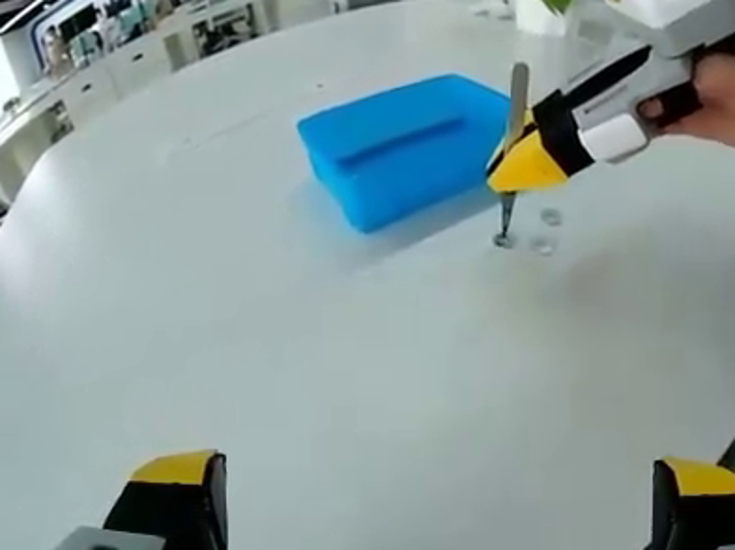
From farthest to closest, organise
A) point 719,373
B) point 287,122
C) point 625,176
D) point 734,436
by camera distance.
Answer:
point 287,122 → point 625,176 → point 719,373 → point 734,436

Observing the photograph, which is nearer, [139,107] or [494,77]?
[494,77]

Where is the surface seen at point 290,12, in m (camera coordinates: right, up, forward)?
(-0.592, 1.712, 2.165)

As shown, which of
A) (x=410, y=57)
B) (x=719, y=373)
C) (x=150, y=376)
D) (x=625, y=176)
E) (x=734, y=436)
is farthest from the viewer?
(x=410, y=57)

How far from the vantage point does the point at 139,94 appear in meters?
0.79

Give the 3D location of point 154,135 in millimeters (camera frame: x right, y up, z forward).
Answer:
(-356, 217, 546)

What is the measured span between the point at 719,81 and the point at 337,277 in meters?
0.26

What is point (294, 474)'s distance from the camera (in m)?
0.19

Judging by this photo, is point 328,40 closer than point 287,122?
No

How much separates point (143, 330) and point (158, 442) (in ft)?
0.32

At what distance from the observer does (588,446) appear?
16.2 centimetres

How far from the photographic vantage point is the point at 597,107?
0.16 m

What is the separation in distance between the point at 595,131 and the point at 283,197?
0.26 meters

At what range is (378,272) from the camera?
266 mm

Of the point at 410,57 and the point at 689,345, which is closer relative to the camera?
the point at 689,345

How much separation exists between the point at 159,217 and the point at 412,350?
0.30 meters

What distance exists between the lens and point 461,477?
0.553ft

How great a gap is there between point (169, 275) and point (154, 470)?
9.93 inches

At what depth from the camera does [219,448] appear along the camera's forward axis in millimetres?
202

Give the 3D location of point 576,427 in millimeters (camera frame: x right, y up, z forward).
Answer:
(104, -80, 170)

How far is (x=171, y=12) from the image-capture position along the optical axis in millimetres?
3591

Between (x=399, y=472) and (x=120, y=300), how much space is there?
0.907 feet

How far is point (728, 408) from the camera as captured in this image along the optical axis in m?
0.14
